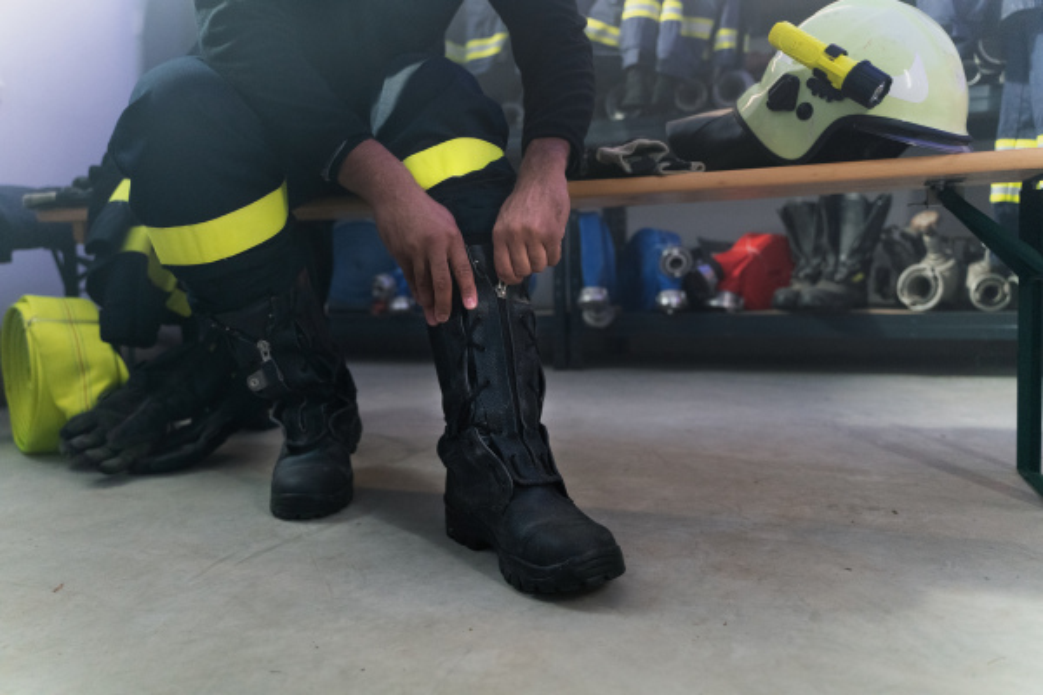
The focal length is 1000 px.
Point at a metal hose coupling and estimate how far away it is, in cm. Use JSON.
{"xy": [930, 270], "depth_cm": 223.3}
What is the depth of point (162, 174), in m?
1.052
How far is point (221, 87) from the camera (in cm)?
107.8
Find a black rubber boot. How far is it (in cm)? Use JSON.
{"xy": [510, 449], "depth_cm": 94.6}
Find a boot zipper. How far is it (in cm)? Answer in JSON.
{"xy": [511, 362], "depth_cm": 95.7}
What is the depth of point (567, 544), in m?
0.858
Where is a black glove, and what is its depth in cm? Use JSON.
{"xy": [164, 412], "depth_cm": 135.4}
